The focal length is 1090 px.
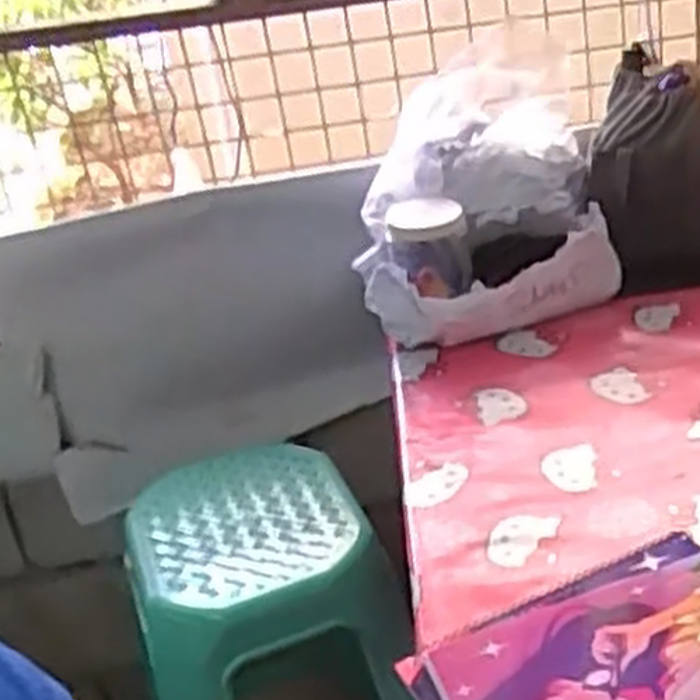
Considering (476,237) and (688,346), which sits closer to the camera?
(688,346)

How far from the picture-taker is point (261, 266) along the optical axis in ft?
5.25

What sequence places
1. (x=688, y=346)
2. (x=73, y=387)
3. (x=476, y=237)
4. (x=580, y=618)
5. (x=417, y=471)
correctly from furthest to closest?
(x=73, y=387)
(x=476, y=237)
(x=688, y=346)
(x=417, y=471)
(x=580, y=618)

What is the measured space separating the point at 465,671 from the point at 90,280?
1.10m

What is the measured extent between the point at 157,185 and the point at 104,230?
0.10m

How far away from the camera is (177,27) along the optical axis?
54.84 inches

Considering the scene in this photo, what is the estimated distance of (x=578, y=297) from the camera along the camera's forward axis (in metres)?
1.33

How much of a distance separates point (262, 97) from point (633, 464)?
2.412ft

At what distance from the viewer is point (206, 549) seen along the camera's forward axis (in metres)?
1.31

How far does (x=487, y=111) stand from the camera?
144.6cm

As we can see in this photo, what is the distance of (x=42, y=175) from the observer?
1.51 meters

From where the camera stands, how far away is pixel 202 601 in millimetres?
1241

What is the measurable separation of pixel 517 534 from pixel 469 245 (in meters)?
0.49

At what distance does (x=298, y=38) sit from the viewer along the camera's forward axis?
1455mm

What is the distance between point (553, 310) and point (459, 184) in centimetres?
21.0

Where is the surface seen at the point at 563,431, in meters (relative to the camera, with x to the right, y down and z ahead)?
(0.231, 0.089, 1.164)

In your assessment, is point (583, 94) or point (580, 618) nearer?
point (580, 618)

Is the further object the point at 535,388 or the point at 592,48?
the point at 592,48

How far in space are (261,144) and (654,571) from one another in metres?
1.03

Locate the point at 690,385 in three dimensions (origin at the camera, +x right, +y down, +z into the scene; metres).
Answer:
(0.383, 0.041, 1.193)

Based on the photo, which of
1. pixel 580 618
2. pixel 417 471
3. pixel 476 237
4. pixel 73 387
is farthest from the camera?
pixel 73 387

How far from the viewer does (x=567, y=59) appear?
4.867 feet

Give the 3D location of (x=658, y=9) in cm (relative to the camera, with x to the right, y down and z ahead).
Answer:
(43.8, -48.7, 150.6)
